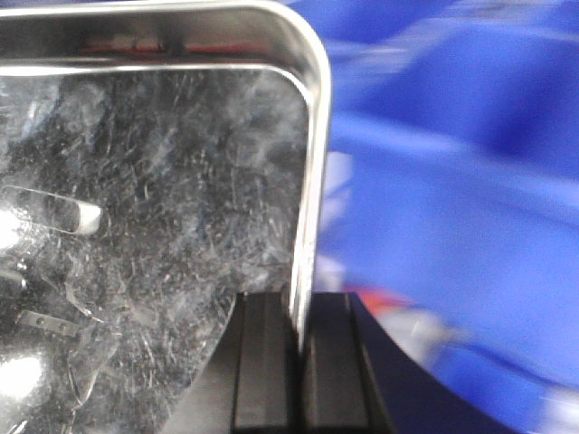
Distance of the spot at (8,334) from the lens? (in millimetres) 160
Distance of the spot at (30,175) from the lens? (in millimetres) 164
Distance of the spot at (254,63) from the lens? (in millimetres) 161
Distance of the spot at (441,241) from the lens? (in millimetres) 330
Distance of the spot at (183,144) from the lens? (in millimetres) 154
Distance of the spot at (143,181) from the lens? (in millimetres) 155
